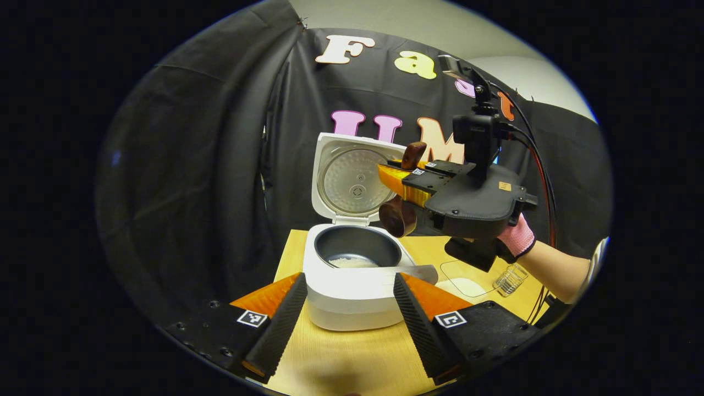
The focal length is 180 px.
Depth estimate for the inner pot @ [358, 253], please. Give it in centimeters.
48.5 cm
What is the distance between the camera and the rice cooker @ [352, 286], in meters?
0.235 m
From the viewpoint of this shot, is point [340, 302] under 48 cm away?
yes
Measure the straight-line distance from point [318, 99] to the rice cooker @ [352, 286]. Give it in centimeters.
77.0 cm
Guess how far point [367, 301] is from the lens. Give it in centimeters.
21.5 cm
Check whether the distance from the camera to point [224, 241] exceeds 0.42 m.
yes
